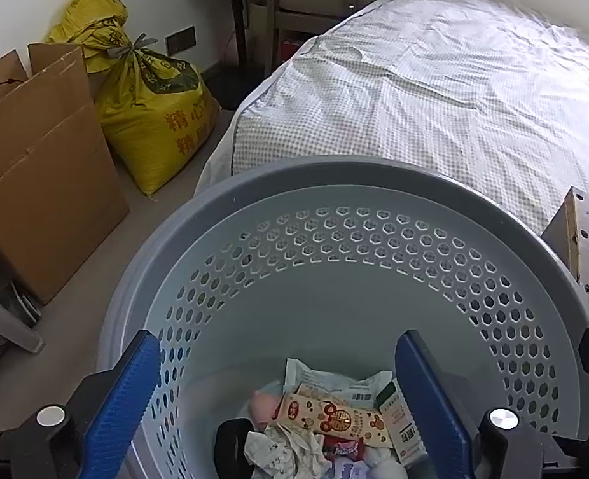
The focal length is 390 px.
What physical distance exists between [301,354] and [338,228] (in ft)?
0.536

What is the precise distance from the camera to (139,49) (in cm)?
101.7

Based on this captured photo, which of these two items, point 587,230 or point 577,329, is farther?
point 587,230

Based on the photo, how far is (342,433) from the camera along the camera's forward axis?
12.88 inches

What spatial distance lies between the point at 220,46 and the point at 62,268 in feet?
4.015

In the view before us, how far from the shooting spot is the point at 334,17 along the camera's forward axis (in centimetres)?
112.9

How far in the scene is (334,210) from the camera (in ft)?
0.885

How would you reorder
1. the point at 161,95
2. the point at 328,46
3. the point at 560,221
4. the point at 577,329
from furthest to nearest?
1. the point at 161,95
2. the point at 328,46
3. the point at 560,221
4. the point at 577,329

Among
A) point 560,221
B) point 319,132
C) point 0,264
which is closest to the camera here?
point 560,221

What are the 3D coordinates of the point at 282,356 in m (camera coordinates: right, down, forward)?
(-0.011, 0.116, 0.378)

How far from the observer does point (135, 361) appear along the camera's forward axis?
0.313ft

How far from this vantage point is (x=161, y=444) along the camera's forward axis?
0.522 feet

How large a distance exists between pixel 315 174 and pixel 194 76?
3.441 ft

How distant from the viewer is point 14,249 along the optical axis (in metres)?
0.734

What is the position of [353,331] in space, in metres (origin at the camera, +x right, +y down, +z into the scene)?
(0.055, 0.085, 0.355)

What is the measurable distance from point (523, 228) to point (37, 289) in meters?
1.019

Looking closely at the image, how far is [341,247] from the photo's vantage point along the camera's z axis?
0.974ft

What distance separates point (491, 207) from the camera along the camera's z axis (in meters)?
0.231

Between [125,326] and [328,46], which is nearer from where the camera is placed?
[125,326]

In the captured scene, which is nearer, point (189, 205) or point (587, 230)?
point (189, 205)

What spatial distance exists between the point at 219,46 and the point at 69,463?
1822 millimetres

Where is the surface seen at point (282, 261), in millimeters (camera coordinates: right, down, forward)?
(-9, 16, 288)

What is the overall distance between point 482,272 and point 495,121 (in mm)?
382
